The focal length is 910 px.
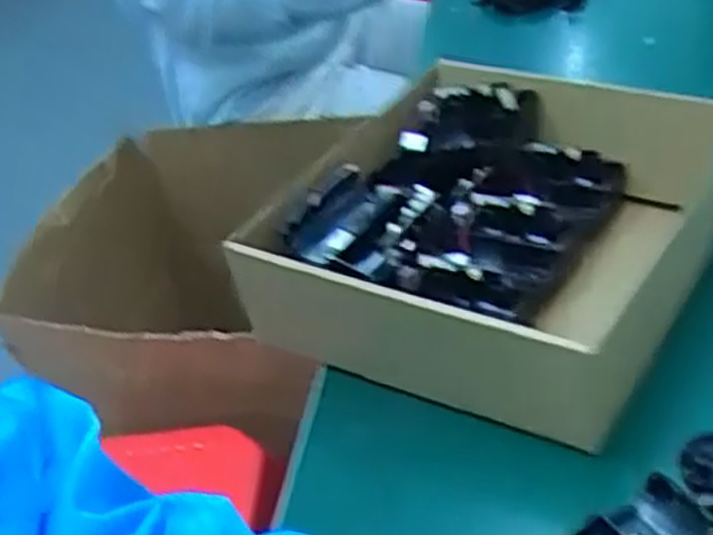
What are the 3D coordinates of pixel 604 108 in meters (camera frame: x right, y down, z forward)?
(0.166, -0.107, 0.605)

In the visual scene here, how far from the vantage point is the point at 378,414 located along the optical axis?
520 mm

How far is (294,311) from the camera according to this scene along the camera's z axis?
52.0 centimetres

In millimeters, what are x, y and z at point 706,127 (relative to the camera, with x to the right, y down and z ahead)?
(224, -91, 568)

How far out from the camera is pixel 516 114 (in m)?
0.615

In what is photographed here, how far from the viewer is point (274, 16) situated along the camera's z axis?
112.3 cm

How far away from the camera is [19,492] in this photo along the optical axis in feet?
0.972

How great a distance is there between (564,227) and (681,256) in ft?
0.342

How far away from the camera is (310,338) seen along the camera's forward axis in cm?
53.3

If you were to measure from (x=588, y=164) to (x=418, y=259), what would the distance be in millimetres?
147

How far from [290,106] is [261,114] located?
46 millimetres

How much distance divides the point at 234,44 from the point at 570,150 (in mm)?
646

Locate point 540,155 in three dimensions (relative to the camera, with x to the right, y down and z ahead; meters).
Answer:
(0.125, -0.076, 0.615)

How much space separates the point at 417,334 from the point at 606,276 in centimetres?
15.4

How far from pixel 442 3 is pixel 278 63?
24.2 cm

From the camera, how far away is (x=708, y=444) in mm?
402

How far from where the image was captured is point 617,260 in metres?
0.561

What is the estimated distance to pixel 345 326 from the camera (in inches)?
19.95
